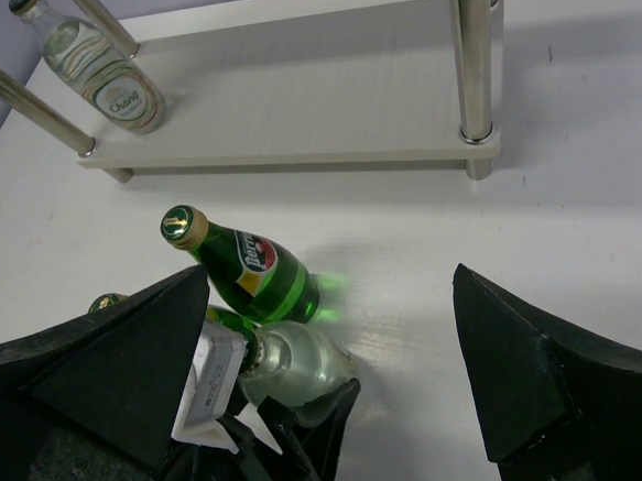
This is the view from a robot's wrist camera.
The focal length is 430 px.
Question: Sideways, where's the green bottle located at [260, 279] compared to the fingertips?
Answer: 5.9 cm to the left, roughly.

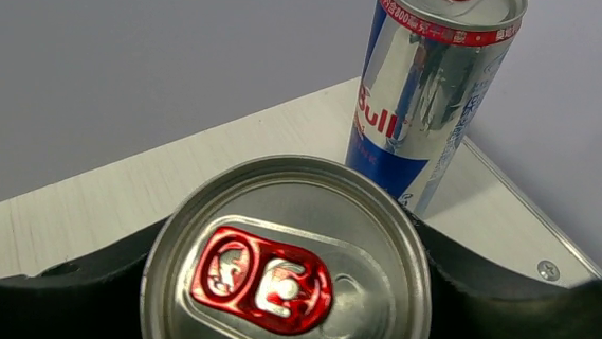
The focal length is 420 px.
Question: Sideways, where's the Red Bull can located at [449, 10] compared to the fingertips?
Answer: 5.0 cm to the right, roughly.

